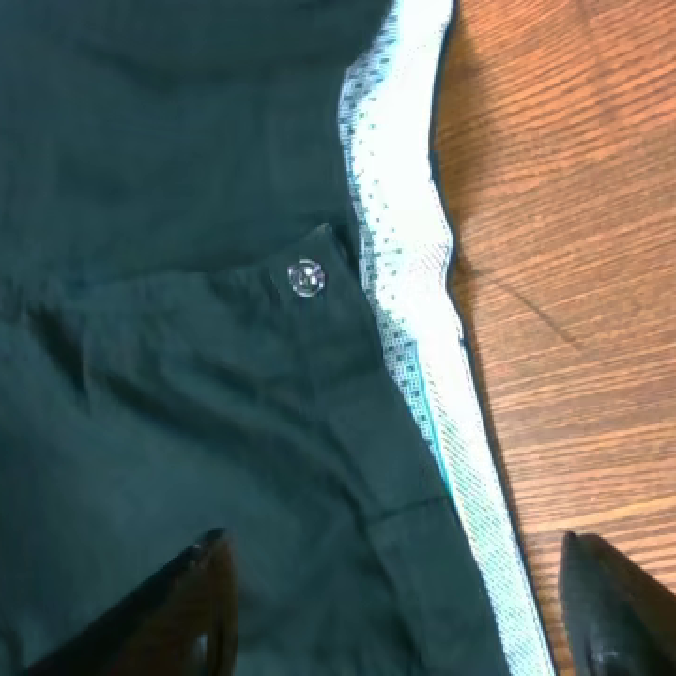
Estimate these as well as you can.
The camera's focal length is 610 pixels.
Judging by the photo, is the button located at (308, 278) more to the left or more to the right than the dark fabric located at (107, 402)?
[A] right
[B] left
A

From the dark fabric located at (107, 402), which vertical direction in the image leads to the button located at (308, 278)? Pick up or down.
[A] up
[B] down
A

